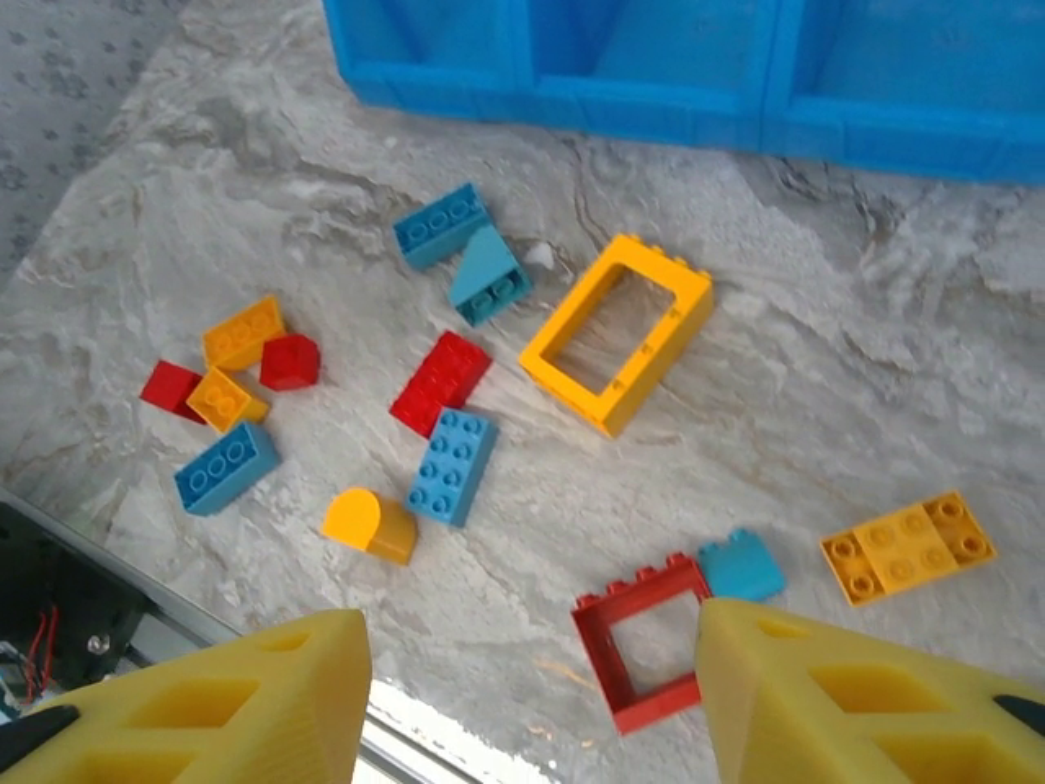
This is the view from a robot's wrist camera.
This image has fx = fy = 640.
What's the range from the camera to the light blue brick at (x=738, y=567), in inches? 11.4 in
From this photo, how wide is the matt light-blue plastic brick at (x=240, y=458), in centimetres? 3.9 cm
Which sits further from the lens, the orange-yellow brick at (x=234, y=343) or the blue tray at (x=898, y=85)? The orange-yellow brick
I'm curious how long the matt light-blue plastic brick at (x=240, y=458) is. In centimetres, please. 7.0 cm
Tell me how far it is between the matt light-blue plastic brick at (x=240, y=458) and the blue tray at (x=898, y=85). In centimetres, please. 46.4 cm
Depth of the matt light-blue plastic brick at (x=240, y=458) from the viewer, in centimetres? 41.3 cm
